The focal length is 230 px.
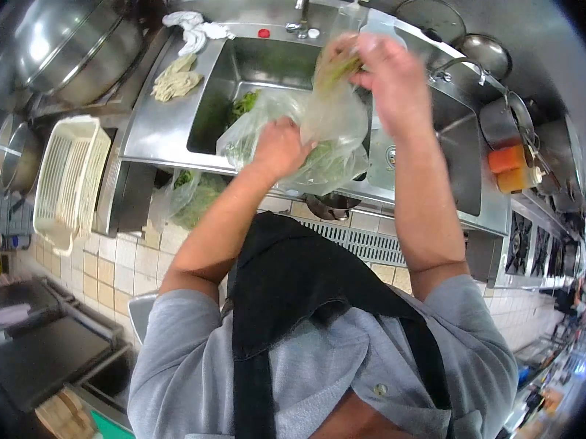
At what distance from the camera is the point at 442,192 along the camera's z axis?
0.234 meters

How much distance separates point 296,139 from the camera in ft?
1.217

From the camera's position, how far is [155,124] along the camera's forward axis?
0.544m

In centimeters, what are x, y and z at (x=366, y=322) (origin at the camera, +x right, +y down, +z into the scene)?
(7.4, 10.3, 20.0)

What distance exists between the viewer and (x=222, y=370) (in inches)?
6.14

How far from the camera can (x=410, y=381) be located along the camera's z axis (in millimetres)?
133

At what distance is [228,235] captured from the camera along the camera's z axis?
0.319m

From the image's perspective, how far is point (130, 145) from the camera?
1.761 feet

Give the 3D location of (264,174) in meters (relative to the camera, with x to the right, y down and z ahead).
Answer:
(-0.044, -0.070, 0.347)

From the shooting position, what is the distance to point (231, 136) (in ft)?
1.621

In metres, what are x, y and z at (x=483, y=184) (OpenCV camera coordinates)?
(0.740, -0.137, 0.631)

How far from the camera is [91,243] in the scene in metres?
1.228
